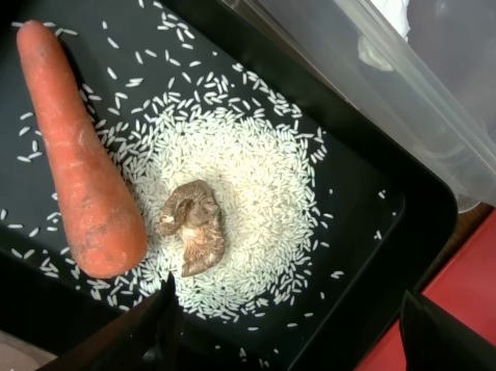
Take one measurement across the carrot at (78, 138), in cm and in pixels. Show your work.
Real span ≈ 12.4 cm
Opposite edges: (48, 30), (117, 274)
Span in pixels = √((117 − 48)² + (274 − 30)²) = 254 px
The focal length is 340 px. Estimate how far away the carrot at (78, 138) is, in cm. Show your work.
Distance from the camera = focal length × real span ÷ span in pixels = 340 × 12.4 ÷ 254 = 16.6 cm
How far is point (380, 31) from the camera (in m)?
0.105
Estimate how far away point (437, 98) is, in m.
0.113
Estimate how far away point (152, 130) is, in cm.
19.0
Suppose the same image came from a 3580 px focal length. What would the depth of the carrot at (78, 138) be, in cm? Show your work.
Distance from the camera = focal length × real span ÷ span in pixels = 3580 × 12.4 ÷ 254 = 174.8 cm
